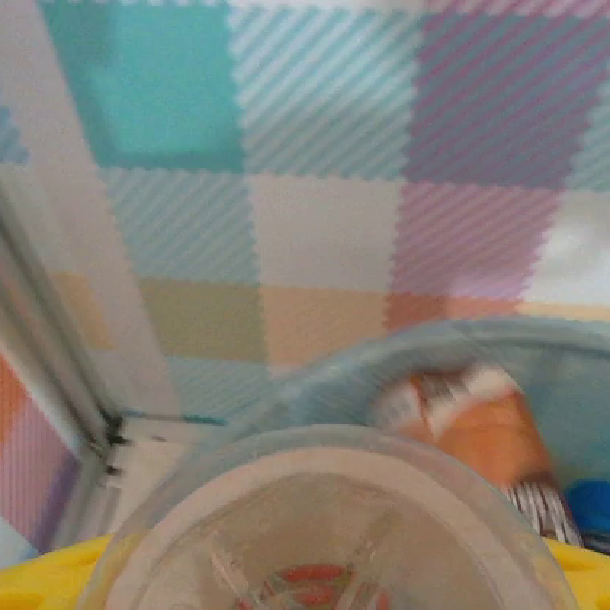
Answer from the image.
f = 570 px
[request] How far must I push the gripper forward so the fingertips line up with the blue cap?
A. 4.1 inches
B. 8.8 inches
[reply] A
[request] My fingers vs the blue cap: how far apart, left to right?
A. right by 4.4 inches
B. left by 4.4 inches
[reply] A
